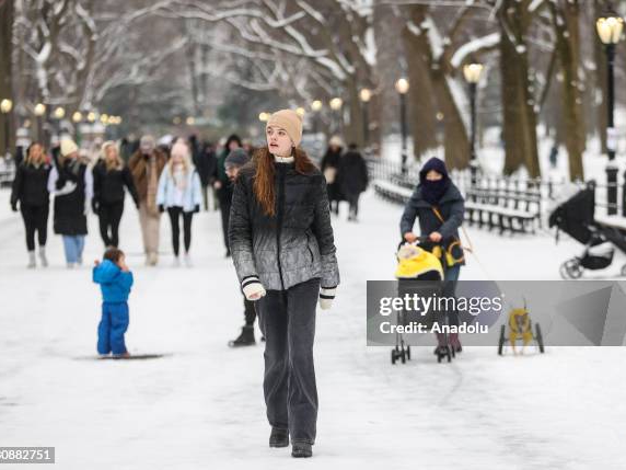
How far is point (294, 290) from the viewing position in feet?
26.3

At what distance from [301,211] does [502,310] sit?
5.23 meters

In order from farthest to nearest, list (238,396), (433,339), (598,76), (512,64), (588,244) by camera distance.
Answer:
(598,76) > (512,64) > (588,244) > (433,339) > (238,396)

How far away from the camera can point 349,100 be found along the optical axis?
59.5 metres

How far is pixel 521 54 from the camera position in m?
35.8

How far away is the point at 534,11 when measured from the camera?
37.5 metres

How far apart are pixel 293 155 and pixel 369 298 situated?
15.5 ft

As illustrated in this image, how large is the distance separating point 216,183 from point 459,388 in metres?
14.5

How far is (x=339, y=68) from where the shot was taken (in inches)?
2287

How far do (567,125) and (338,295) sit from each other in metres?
20.4

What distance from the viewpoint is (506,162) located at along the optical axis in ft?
120

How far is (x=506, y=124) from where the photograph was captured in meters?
36.1

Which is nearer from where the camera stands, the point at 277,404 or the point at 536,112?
the point at 277,404

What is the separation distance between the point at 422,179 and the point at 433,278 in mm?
840

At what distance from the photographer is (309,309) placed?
8.05 metres

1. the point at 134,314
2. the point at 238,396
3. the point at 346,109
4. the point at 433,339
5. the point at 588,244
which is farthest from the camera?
the point at 346,109

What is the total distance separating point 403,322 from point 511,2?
24965 mm

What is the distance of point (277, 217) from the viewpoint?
801cm

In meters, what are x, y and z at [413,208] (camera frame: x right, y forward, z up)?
(0.76, 12.43, 0.20)

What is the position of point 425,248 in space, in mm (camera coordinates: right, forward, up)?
(837, 12300, -98)

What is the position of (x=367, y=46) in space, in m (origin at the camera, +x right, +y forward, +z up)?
(1.80, 54.73, 6.25)

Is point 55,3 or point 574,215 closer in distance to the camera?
point 574,215

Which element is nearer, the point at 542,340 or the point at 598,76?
the point at 542,340
